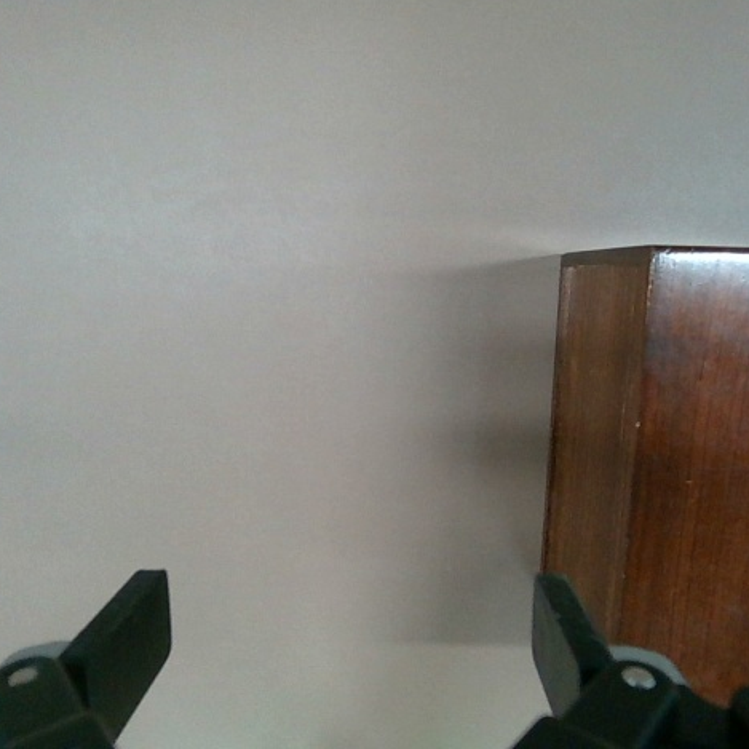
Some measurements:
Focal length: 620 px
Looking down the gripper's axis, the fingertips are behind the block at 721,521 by 23.9 cm.
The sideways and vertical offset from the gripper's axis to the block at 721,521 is 22.9 cm to the right and 5.7 cm down.
